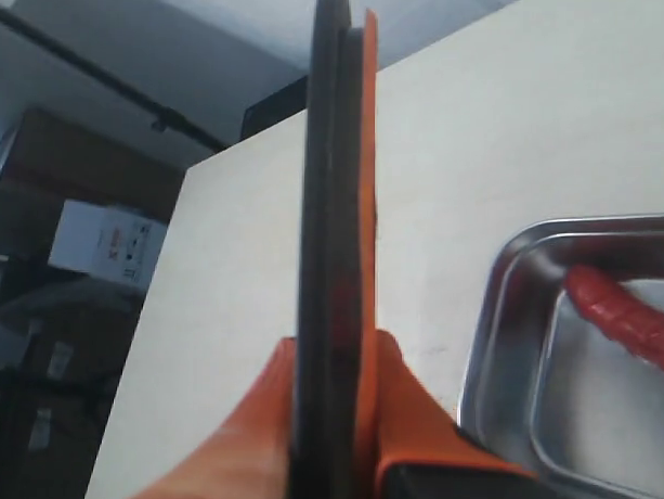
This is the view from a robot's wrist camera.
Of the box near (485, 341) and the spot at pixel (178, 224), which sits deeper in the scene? spot at pixel (178, 224)
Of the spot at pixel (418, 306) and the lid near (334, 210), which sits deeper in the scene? spot at pixel (418, 306)
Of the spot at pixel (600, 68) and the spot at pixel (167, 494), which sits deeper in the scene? spot at pixel (600, 68)
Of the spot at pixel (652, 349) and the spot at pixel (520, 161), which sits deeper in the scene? spot at pixel (520, 161)
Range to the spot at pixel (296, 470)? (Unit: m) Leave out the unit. 0.075
